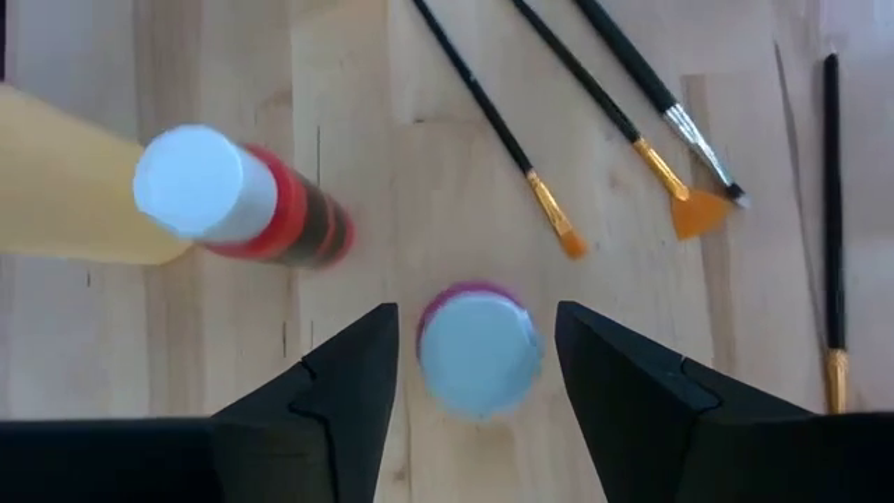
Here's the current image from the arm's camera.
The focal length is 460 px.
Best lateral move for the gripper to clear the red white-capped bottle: right.
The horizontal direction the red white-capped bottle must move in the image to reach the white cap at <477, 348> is right.
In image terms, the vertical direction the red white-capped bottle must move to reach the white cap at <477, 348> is down.
